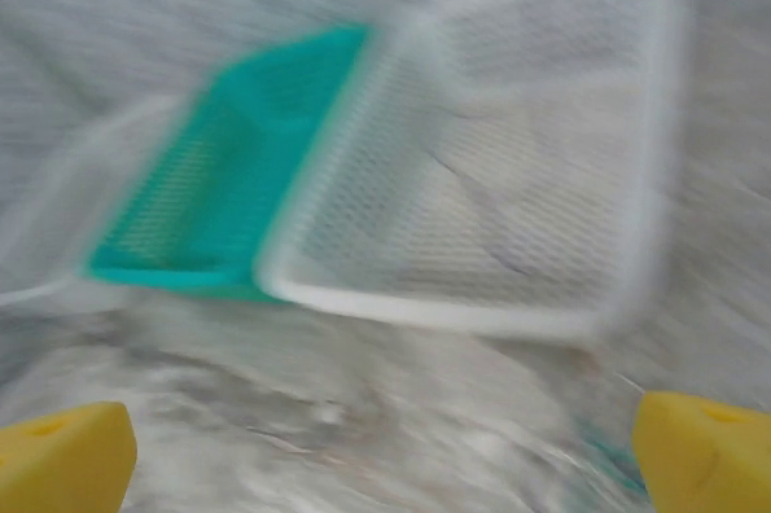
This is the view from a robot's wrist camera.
The depth of the white basket located at (481, 189) is 18.1 in.
With respect to the fingers, the white basket located at (481, 189) is located on the right.
